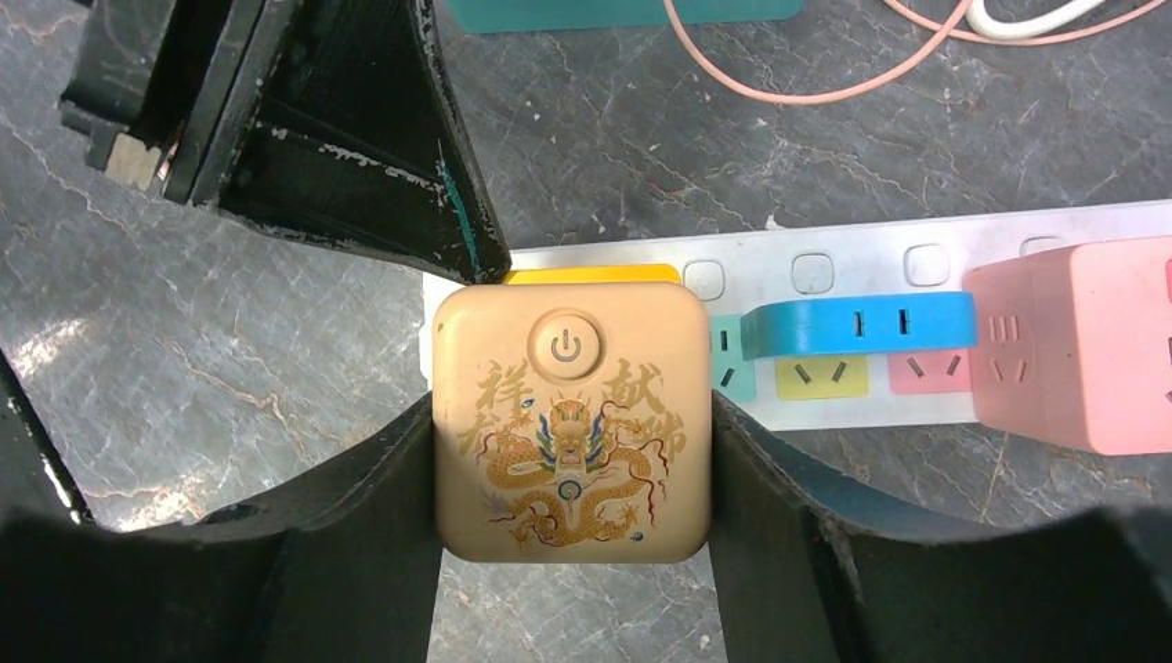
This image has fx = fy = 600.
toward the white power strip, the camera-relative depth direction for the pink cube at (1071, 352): farther
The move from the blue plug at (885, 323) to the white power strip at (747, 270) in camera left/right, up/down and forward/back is 2 cm left, 2 cm up and 8 cm forward.
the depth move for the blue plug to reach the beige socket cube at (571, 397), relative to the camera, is closer
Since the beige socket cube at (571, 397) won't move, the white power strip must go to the left in the image to meet it.
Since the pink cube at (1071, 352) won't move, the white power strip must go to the right in the image to meet it.
